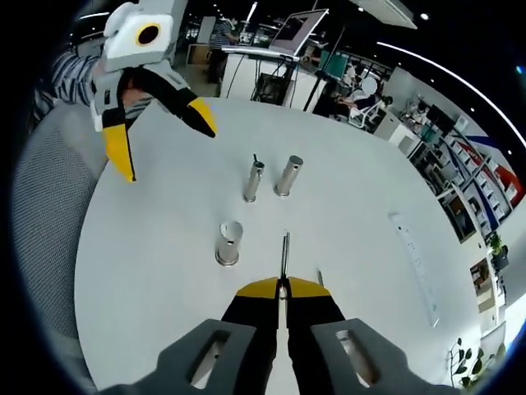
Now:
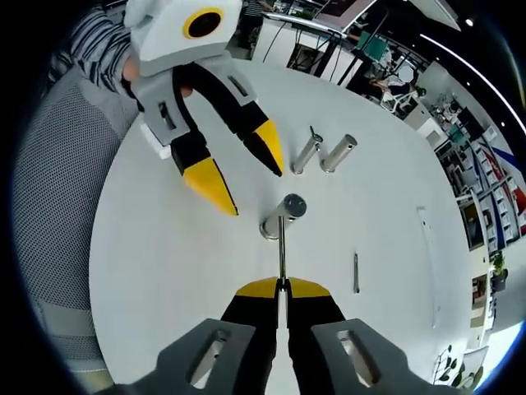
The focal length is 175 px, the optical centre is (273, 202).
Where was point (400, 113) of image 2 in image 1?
[370, 126]
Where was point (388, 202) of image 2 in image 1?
[353, 214]
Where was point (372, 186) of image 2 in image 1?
[333, 201]
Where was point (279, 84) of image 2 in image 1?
[236, 118]
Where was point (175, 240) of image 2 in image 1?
[142, 270]
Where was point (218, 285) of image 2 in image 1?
[180, 309]
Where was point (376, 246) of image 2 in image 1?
[342, 259]
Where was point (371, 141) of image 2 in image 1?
[330, 158]
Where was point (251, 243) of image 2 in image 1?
[207, 269]
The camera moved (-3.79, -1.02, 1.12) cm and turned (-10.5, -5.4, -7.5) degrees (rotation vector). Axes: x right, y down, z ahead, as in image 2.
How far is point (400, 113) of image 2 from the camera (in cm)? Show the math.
In image 1: (370, 126)
Lens distortion: too large to triangulate
Depth ≈ 233.3 cm
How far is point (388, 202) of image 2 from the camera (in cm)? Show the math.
In image 1: (353, 214)
Lens distortion: too large to triangulate
Depth ≈ 26.7 cm
